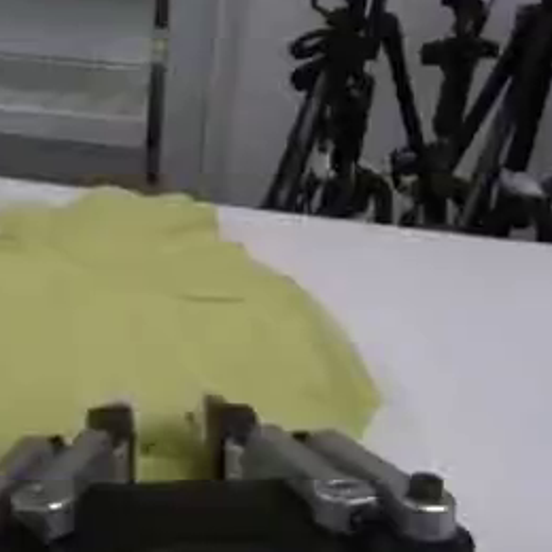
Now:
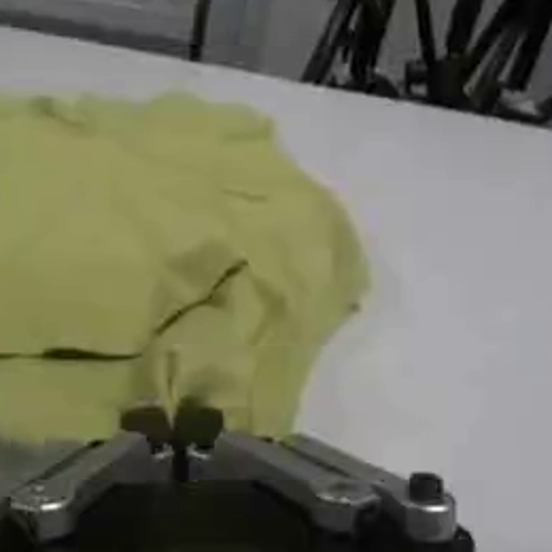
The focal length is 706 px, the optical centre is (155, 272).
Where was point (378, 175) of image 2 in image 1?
[409, 363]
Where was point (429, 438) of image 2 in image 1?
out of view
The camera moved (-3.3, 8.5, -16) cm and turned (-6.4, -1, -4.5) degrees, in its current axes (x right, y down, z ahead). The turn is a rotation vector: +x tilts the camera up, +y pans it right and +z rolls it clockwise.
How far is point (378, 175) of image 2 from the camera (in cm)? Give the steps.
Match in image 1: (409, 363)
Lens distortion: small
With the camera's turn undone = (409, 363) rotated by (6.4, 1, 4.5) degrees = (416, 304)
Parallax in y = 304 - 175 = 129 px
Pixels from centre = 304 - 272 = 32 px
Depth = (focal length * move down - pixels from centre * move ahead) / parallax = (706 * 8.5 - 32 * (-16)) / 129 = (6001 - (-512)) / 129 = 6513 / 129 = 50.5 cm
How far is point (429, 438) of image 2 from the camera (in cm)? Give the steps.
Match in image 1: out of view, so can't triangulate
Depth ~ 28.0 cm
